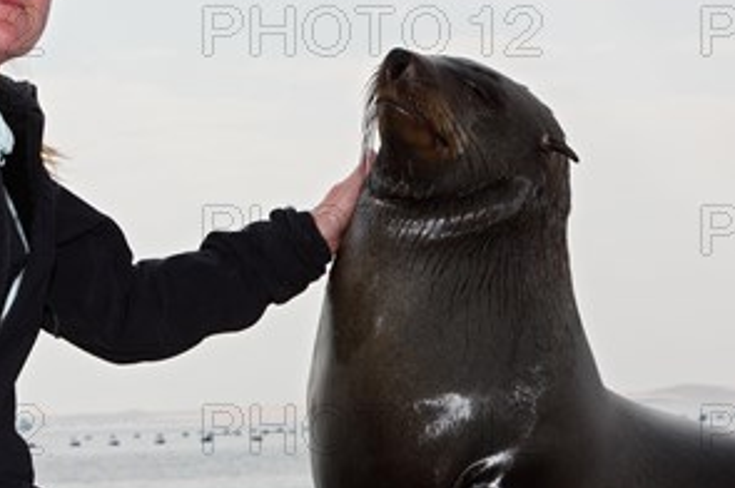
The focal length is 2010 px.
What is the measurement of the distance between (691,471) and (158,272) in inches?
57.9

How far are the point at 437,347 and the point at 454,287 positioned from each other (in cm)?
15

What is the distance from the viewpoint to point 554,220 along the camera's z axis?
4.70 metres

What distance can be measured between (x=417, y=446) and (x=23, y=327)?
138 centimetres

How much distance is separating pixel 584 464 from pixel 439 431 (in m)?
0.34

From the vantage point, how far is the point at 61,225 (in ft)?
12.2

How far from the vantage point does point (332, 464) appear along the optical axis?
4.55 metres

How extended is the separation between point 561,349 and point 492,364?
0.60 ft

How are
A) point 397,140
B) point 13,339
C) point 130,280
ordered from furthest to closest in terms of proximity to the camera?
point 397,140, point 130,280, point 13,339

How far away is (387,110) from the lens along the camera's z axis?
448cm

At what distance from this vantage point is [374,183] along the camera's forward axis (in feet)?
15.2

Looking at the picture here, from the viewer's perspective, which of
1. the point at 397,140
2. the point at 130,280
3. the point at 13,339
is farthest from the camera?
the point at 397,140

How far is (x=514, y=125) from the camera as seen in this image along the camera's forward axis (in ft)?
15.1

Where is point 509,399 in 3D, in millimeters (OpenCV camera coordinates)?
(319, 350, 4495)

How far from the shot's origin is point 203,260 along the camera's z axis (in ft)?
13.1

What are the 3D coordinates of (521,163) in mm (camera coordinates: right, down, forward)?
(356, -187, 4621)

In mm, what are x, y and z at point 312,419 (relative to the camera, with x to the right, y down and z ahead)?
(-127, 408, 4656)

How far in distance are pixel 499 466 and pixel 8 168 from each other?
59.4 inches

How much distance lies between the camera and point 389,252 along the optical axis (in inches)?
182

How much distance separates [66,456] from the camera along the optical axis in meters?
31.8

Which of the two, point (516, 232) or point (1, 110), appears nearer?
point (1, 110)

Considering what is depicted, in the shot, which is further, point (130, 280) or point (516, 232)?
point (516, 232)
